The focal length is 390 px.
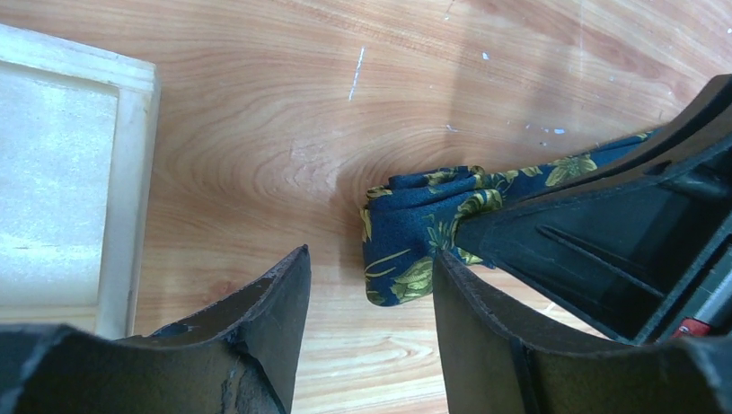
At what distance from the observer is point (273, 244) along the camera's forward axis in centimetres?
16.1

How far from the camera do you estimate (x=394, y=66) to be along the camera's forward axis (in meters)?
0.170

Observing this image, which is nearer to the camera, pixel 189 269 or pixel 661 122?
pixel 189 269

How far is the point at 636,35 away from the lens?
0.786 feet

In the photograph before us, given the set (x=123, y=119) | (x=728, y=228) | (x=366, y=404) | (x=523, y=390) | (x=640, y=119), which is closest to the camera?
(x=523, y=390)

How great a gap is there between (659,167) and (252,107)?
147 mm

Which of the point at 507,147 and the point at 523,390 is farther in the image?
the point at 507,147

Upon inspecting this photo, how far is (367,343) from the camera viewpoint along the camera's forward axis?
0.191 m

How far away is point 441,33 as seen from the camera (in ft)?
0.583

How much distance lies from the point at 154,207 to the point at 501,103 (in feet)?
0.550

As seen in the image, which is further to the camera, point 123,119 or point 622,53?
point 622,53

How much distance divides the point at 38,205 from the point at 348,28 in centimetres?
12.5

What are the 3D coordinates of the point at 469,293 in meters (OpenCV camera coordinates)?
(0.026, 0.022, 0.098)

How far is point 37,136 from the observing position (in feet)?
0.392

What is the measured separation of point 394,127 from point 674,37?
0.228 metres

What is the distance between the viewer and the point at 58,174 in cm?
12.4

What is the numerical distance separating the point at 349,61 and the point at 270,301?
108mm

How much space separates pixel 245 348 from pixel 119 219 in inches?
1.76

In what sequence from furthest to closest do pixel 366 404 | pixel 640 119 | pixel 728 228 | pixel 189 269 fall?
pixel 640 119 → pixel 366 404 → pixel 189 269 → pixel 728 228

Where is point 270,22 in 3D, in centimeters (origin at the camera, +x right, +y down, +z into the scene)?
(-3.5, -6.8, 14.5)

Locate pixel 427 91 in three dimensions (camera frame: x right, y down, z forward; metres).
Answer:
(0.029, -0.054, 0.180)

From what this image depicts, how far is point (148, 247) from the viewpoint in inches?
5.53

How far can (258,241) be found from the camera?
158 mm
